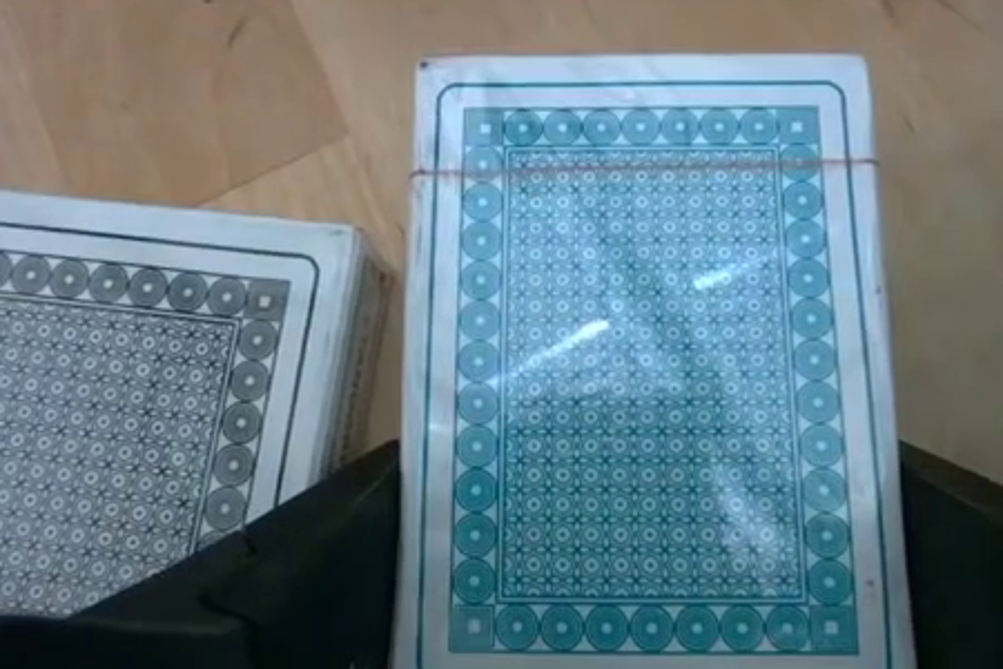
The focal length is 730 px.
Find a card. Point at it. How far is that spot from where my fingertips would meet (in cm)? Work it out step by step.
Where the fingertips would meet: at (635, 464), depth ~ 10.9 cm
Card: at (654, 576), depth ~ 9.2 cm
Ahead = object depth - fingertip depth = 9.2 - 10.9 = -1.7 cm
Right of the fingertips ~ 0.1 cm
Down from the fingertips ~ 1.1 cm
Total distance = sqrt(ahead**2 + right**2 + down**2) = sqrt((-1.7)**2 + 0.1**2 + 1.1**2) = 2.0 cm
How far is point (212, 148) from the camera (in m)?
0.124
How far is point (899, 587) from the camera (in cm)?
9.0
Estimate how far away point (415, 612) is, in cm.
9.1
